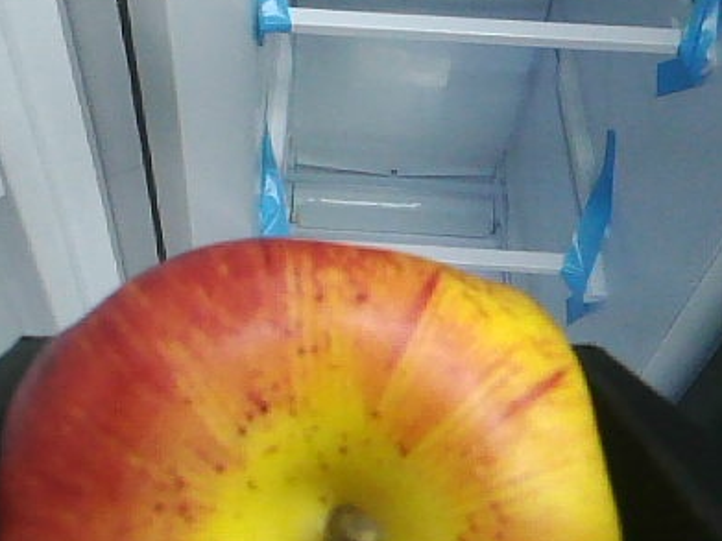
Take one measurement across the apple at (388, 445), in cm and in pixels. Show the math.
True span ≈ 5.7 cm
Opposite edges: (2, 445), (599, 445)
Span in pixels = 599 - 2 = 597 px
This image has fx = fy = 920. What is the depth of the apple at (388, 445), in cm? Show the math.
Distance = focal length · true span / span in pixels = 920 · 5.7 / 597 = 8.8 cm
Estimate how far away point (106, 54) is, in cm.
37.9
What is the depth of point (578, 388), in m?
0.090
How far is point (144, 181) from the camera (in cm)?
44.0
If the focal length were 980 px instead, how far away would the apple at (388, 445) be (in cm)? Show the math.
Distance = focal length · true span / span in pixels = 980 · 5.7 / 597 = 9.4 cm
